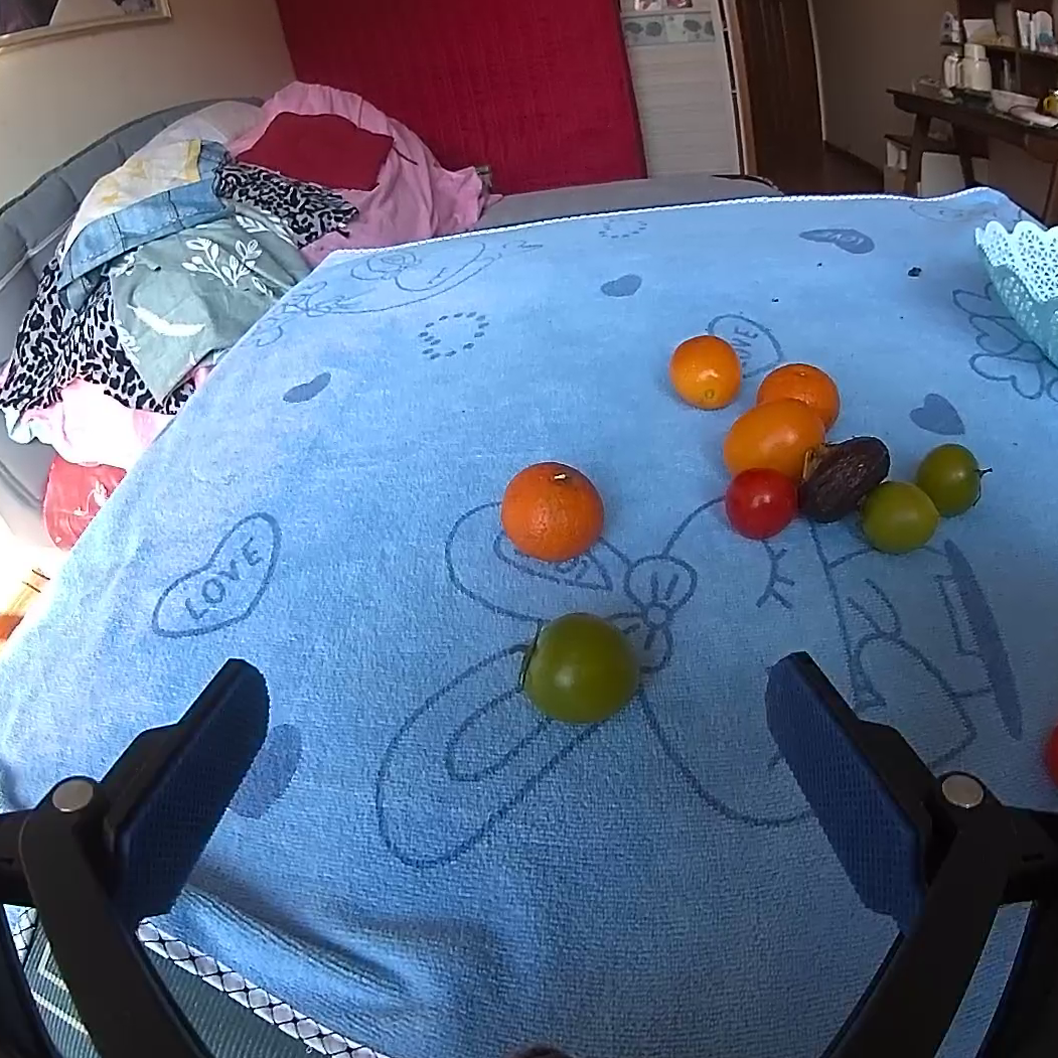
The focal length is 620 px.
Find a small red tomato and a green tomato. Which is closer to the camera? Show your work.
Small red tomato: pixel (760, 504), depth ≈ 21.9 cm
Green tomato: pixel (581, 672), depth ≈ 17.1 cm
Comparison: 17.1 < 21.9
Closer: green tomato
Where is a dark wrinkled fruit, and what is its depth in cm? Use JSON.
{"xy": [850, 468], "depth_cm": 20.6}
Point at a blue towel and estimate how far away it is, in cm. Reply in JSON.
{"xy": [458, 877], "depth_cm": 15.0}
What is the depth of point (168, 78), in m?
1.870
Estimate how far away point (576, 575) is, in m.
0.236
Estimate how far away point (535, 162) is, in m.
2.855
